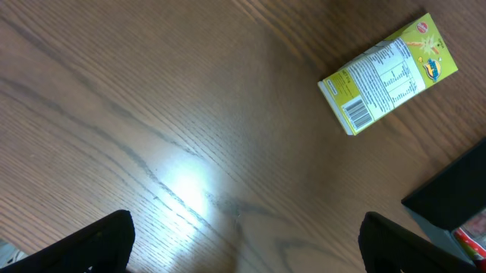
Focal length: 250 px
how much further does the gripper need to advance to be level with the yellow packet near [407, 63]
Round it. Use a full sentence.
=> Projected onto the approach axis, the distance from the fingertips to the yellow packet near [407, 63] comes to 0.23 m.
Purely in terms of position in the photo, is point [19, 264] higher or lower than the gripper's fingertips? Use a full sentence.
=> In the photo, point [19, 264] appears lower than the gripper's fingertips.
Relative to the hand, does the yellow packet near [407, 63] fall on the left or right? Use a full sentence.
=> To grasp the yellow packet near [407, 63], the jaws have to slide right.
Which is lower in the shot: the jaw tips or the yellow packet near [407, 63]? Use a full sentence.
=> The jaw tips are lower in the shot.
